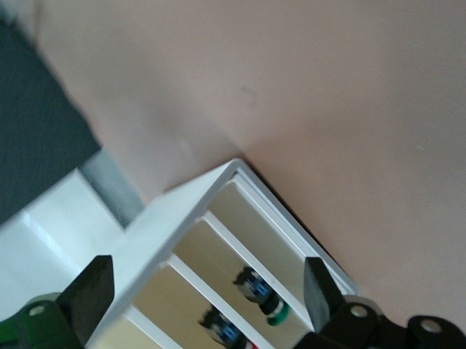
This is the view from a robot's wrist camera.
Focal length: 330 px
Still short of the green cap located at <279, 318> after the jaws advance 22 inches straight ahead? nope
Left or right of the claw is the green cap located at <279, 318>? right
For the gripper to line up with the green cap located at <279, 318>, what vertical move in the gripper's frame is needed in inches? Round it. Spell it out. seven inches down
